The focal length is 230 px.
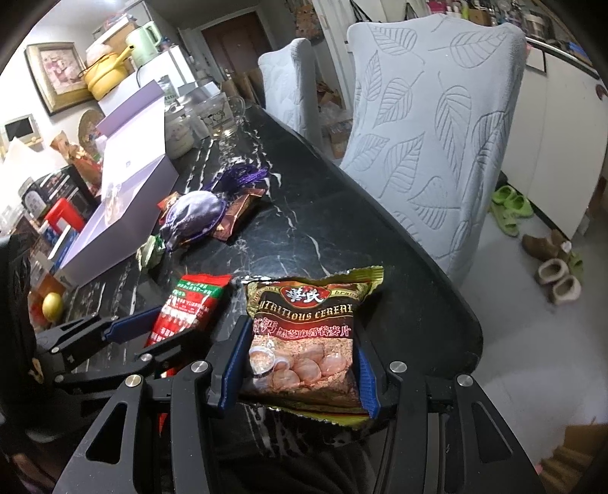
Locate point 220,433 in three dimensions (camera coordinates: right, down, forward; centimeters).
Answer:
(-4.8, 10.6, 10.7)

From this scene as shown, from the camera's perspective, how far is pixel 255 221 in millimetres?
226

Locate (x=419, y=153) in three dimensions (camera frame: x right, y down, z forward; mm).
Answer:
(221, -194, 356)

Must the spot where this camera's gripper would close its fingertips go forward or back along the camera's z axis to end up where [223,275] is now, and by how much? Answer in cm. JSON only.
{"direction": "forward", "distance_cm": 6.0}

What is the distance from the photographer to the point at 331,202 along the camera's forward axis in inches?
8.24

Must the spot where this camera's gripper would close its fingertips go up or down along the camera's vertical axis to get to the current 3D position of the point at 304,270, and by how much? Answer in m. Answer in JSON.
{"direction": "up", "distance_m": 0.029}

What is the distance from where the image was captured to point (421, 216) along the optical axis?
385mm

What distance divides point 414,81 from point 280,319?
0.47 meters

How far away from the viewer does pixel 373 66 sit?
1.221ft

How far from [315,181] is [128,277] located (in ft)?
0.86

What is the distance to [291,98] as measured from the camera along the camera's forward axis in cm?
61.9

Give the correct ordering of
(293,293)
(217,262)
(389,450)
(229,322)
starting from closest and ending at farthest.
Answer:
(389,450)
(293,293)
(229,322)
(217,262)

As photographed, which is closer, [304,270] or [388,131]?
[304,270]

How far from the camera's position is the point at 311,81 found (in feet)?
1.83

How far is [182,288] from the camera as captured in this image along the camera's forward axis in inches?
6.98

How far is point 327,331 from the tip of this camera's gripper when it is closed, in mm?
39

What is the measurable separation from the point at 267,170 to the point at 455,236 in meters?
0.32

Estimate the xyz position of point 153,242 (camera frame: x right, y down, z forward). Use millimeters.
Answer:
(-169, -20, 234)

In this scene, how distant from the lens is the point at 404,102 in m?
0.35

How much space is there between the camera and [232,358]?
0.08 metres

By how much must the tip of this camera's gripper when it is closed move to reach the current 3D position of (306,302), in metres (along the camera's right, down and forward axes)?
(0.002, -0.016, -0.019)

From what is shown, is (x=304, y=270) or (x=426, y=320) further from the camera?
(x=304, y=270)

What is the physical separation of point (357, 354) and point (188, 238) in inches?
8.12

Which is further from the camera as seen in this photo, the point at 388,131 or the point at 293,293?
the point at 388,131

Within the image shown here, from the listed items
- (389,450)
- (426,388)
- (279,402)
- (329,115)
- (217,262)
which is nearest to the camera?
(389,450)

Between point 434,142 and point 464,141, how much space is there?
0.06 m
